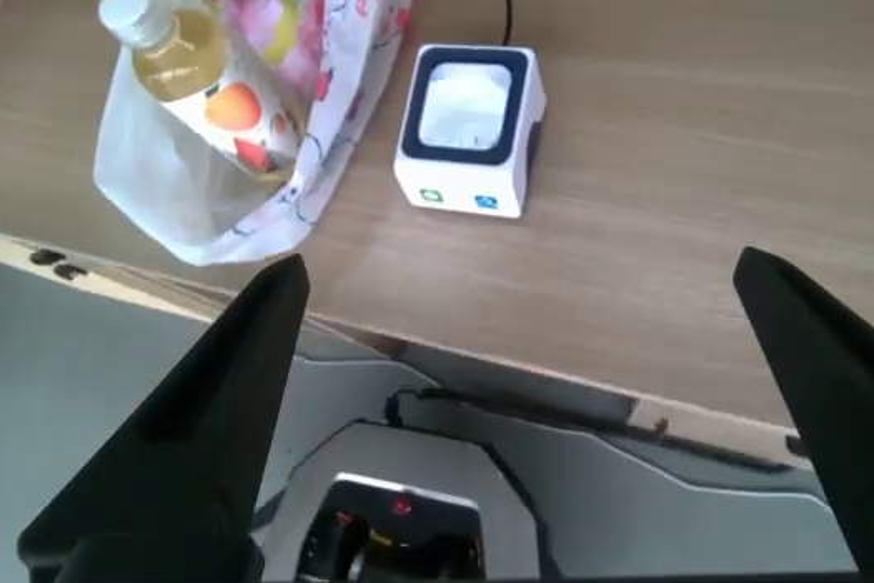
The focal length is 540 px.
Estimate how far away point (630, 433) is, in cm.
109.9
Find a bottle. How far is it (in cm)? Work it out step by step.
Pixel: (202, 72)
Opposite edges: (175, 113), (238, 36)
Size in the image = √((238 − 175)² + (113 − 36)²) = 99 px
Physical size ≈ 7.3 cm
Depth = focal length × physical size / size in the image = 540 × 7.3 / 99 = 39.8 cm
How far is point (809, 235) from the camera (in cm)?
38.5
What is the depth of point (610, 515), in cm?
107.1
